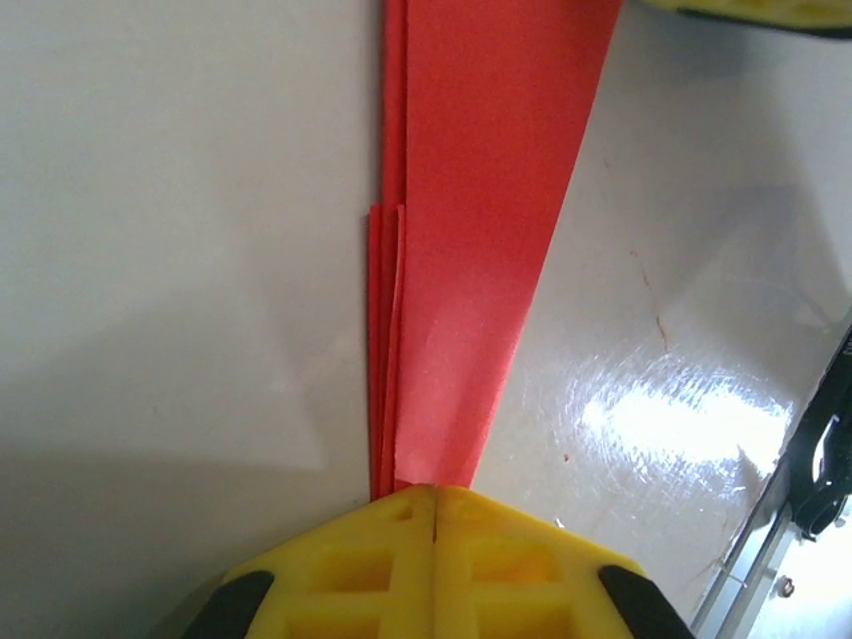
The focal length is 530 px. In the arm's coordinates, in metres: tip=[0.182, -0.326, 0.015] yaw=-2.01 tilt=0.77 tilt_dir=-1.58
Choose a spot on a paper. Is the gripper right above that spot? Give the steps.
Paper: at (446, 413)
Where the gripper would land: (426, 508)
Offset right in the picture ≈ 0.003 m
Offset up in the picture ≈ 0.018 m
Picture right, in the arm's axes = (cos(yaw), sin(yaw)) = (cos(-2.01), sin(-2.01)) = (-0.425, -0.905)
Picture up, in the arm's axes = (-sin(yaw), cos(yaw)) = (0.905, -0.425)
Move = offset right × picture right + offset up × picture up = 0.003 × (-0.425, -0.905) + 0.018 × (0.905, -0.425) = (0.015, -0.010) m
Target = tip + move = (0.182, -0.326) + (0.015, -0.010) = (0.197, -0.336) m
Distance to move = √(0.015² + (-0.010)²) = 0.018 m
Lined up (within 0.02 m)? 0.018 < 0.02, so yes
